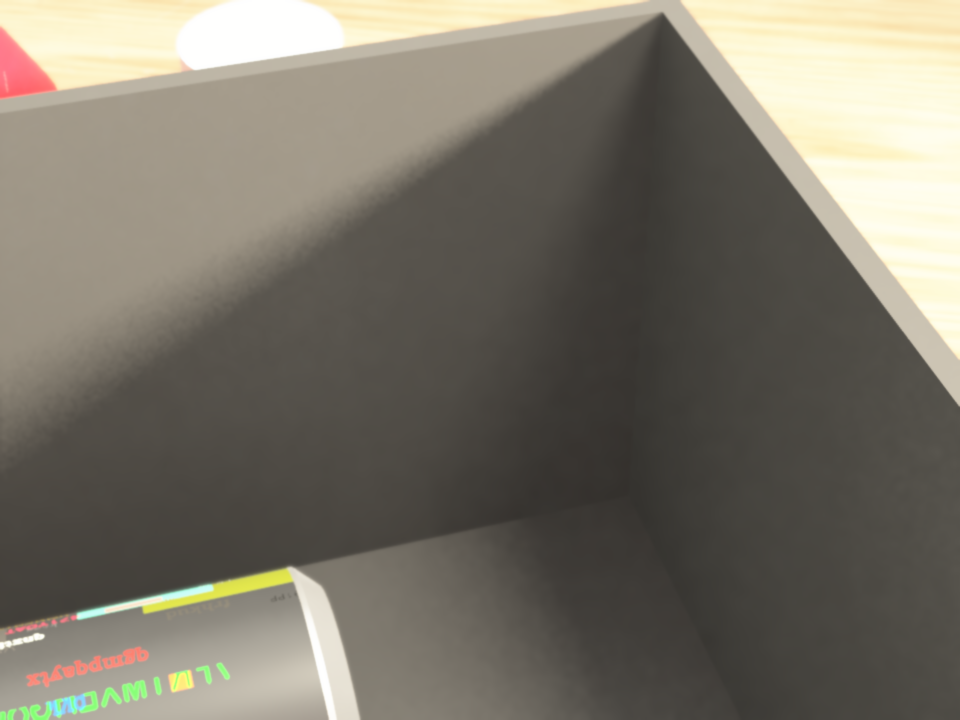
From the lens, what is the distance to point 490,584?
13.87 inches

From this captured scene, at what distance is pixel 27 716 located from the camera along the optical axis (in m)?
0.263

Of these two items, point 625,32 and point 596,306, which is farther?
point 596,306

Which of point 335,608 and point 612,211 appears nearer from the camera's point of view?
point 612,211

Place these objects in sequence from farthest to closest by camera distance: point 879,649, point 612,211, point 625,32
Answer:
point 612,211, point 625,32, point 879,649

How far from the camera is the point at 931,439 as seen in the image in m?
0.228

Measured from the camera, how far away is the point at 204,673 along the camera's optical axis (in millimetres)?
269

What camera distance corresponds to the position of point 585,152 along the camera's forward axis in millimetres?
310

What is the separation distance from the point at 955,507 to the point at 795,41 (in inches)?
12.65

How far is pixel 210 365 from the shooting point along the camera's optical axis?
0.316 meters

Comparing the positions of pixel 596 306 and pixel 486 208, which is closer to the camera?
pixel 486 208

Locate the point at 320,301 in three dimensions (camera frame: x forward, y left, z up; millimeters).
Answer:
(314, 29, 11)

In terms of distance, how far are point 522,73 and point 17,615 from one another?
148 millimetres

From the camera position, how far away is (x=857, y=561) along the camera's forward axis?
0.259m

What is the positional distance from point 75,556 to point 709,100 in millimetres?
152

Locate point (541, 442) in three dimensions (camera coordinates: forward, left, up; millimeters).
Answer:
(354, -13, -17)

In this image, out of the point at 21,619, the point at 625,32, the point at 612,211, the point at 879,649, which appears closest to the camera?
the point at 879,649

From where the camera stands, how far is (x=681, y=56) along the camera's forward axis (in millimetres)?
291

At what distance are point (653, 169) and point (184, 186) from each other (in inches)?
3.37

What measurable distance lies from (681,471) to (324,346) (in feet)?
0.239

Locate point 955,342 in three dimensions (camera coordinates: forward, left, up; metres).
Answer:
(0.415, -0.114, 0.004)

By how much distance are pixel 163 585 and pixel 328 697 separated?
9.0 centimetres

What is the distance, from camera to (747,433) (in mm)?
294
